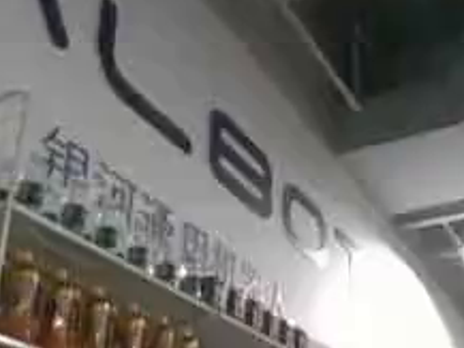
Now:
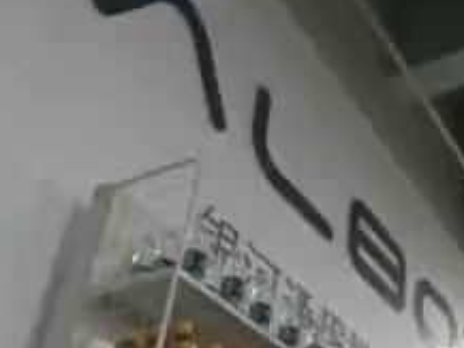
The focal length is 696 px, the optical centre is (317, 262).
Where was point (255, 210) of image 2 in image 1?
[105, 127]
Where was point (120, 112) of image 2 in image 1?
out of view
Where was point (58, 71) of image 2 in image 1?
out of view
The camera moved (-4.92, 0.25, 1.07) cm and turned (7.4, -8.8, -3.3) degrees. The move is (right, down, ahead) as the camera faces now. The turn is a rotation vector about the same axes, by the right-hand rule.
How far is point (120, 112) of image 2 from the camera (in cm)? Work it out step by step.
Match in image 1: out of view, so can't triangulate
Depth by eye ≈ 88.1 cm
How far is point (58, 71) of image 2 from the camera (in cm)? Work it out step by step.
Match in image 1: out of view, so can't triangulate
Depth by eye ≈ 80.6 cm
